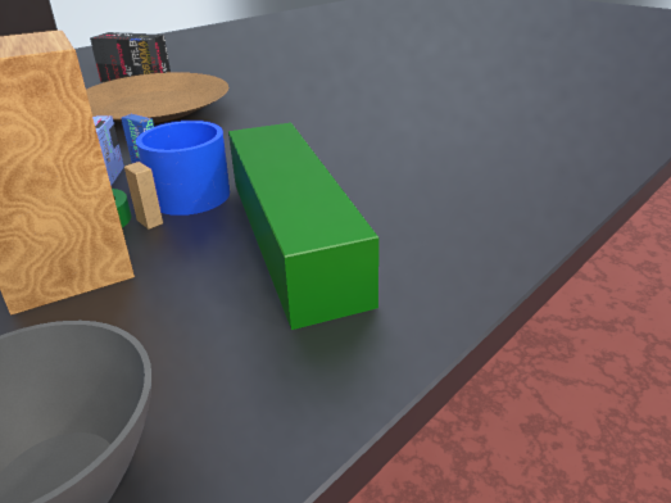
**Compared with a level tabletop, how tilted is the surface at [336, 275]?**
90 degrees

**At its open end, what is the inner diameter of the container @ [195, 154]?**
6.4 cm

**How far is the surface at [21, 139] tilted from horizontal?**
90 degrees

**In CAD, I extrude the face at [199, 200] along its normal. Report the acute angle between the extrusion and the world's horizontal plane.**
2 degrees

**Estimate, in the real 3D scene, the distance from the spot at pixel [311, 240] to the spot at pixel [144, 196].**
18.4 cm

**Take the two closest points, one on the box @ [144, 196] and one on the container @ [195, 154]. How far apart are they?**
0.7 cm

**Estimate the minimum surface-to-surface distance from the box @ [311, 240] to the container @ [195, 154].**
0.5 cm

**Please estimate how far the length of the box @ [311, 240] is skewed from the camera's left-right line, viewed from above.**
72 degrees

